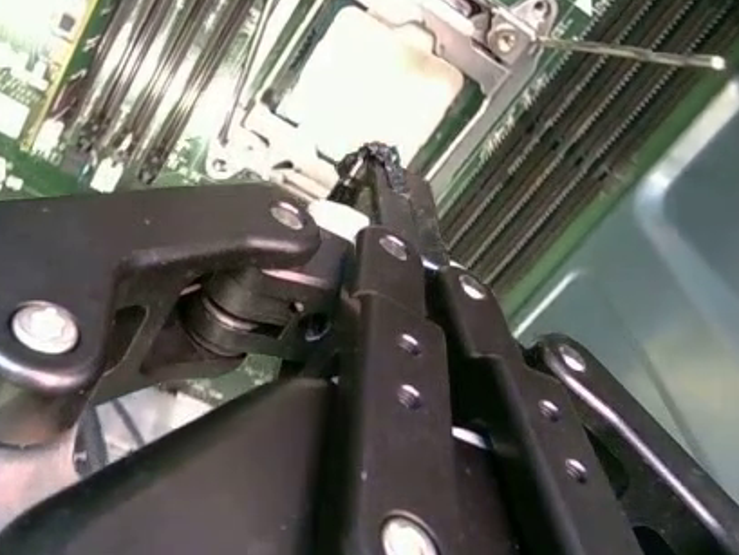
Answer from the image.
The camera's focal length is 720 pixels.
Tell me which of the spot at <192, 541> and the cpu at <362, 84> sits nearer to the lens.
The nearer one is the spot at <192, 541>.
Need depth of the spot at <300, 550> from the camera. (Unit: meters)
Depth: 0.069 m.
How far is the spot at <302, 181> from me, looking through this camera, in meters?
Its depth is about 0.230 m.
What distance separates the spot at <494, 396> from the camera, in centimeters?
Depth: 10.1 cm.
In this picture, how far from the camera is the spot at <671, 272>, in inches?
About 8.4 in.
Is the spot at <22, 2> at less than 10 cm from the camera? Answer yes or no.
no
